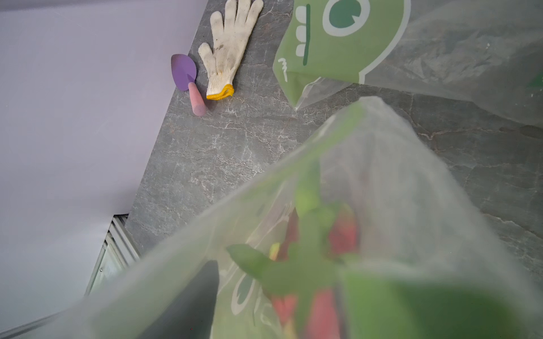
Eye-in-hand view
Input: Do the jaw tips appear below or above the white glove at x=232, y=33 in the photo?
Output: below
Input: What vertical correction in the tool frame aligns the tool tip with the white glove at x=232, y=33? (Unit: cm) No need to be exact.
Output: up by 14 centimetres
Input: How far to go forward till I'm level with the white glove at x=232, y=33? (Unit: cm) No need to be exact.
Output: approx. 40 centimetres
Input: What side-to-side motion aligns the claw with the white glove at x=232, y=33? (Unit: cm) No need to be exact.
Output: left by 9 centimetres
